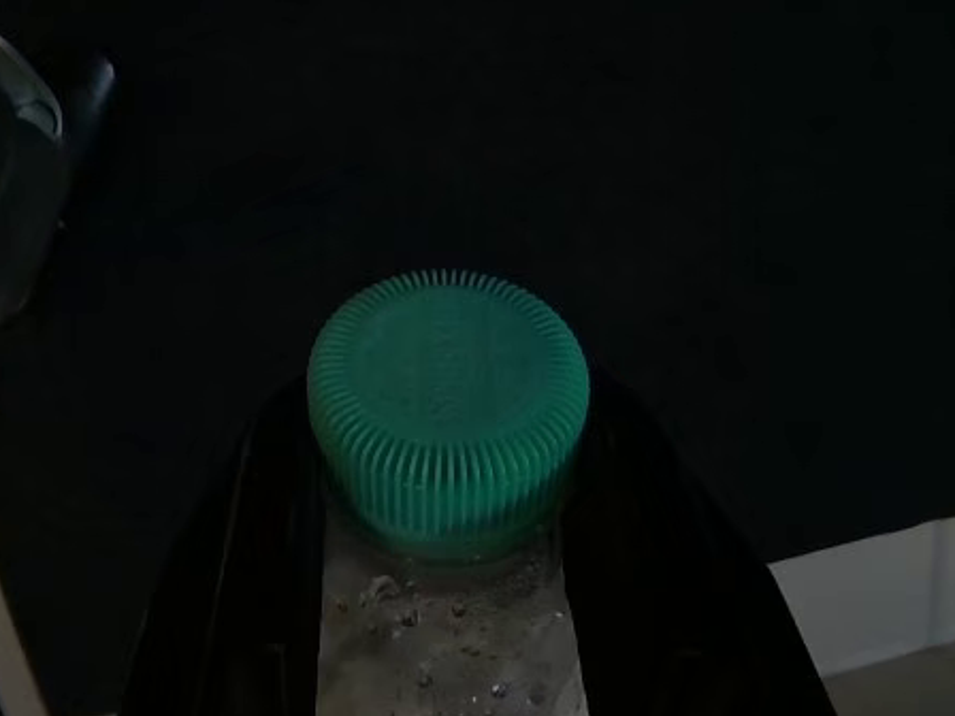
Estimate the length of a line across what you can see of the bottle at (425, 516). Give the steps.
Physical size ≈ 2.2 cm
Edge pixels: (329, 516), (553, 516)
Apparent size = 553 - 329 = 224 px
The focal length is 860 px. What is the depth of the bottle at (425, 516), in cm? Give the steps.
Depth = focal length × physical size / apparent size = 860 × 2.2 / 224 = 8.4 cm
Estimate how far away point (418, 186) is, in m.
0.637
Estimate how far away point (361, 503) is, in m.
0.080
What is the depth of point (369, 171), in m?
0.628
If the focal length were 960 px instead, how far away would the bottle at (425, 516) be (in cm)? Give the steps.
Depth = focal length × physical size / apparent size = 960 × 2.2 / 224 = 9.4 cm
